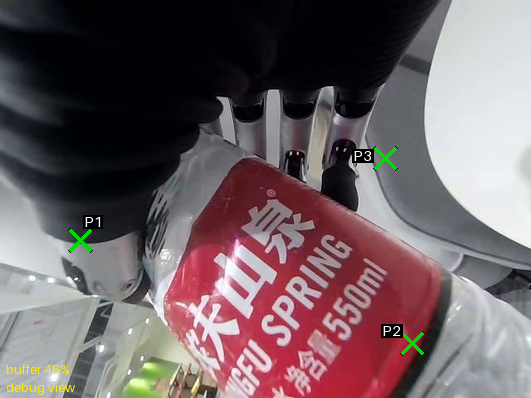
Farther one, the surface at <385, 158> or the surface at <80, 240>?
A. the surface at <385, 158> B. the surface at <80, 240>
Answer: A.
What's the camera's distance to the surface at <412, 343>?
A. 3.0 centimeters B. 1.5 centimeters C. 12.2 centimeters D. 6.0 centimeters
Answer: D.
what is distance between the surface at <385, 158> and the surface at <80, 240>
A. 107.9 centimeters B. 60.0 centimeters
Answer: B.
